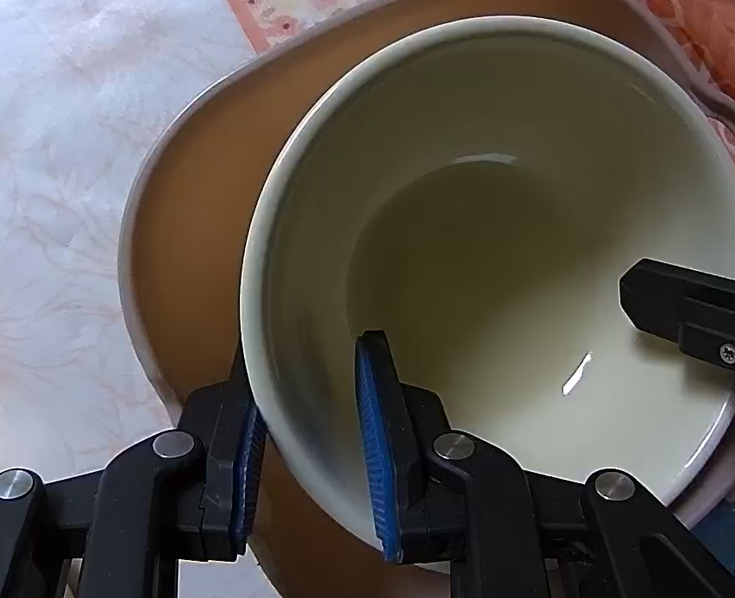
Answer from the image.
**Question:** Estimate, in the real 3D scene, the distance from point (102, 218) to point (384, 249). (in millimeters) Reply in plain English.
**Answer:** A straight line from point (102, 218) to point (384, 249) would be 93 millimeters long.

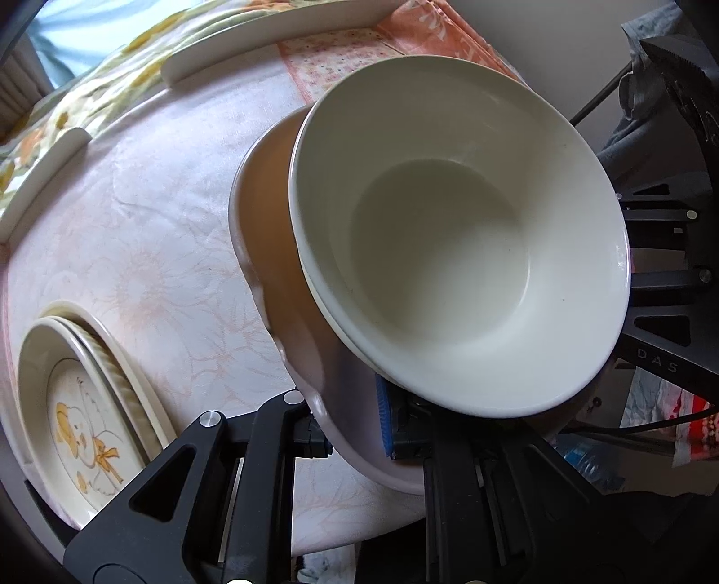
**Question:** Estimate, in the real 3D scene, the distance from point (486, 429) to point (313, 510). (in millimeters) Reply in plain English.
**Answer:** A straight line from point (486, 429) to point (313, 510) would be 107 millimeters long.

